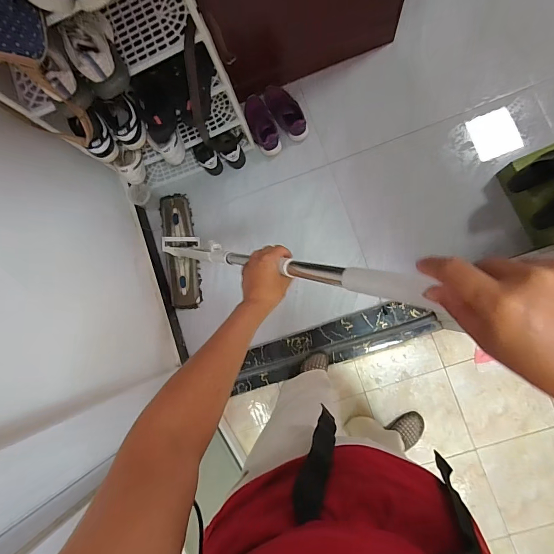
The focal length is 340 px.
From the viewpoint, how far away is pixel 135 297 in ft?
4.186

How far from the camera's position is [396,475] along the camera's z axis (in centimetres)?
36.8

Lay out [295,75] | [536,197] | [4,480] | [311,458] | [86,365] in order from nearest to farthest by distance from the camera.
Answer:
[311,458], [4,480], [86,365], [536,197], [295,75]

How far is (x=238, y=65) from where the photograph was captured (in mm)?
1352

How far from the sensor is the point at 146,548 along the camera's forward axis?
22.5 centimetres

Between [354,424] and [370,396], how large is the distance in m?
0.123

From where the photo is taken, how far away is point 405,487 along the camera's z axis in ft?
1.122

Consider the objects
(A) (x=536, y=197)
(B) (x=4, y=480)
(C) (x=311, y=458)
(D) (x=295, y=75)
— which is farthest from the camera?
(D) (x=295, y=75)

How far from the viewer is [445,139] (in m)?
1.340

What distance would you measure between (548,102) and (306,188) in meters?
1.176

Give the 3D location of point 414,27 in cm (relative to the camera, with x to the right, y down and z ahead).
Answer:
(56.7, -102.7, 141.7)

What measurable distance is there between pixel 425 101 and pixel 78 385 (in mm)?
1604

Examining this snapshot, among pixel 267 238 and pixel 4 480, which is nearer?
pixel 4 480

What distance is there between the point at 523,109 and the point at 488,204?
1.335 ft

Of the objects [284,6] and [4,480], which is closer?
[4,480]

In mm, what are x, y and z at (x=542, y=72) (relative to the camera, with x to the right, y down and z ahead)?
(1165, -896, 1511)

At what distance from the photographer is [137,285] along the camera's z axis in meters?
1.292

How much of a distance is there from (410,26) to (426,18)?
2.66 inches

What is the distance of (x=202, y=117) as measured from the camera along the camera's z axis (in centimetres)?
100.5

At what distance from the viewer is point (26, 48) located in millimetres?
637

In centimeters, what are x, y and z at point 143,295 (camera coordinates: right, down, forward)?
(-50.4, 7.0, 129.8)

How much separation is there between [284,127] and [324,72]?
32.5cm

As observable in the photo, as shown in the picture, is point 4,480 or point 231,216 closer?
point 4,480
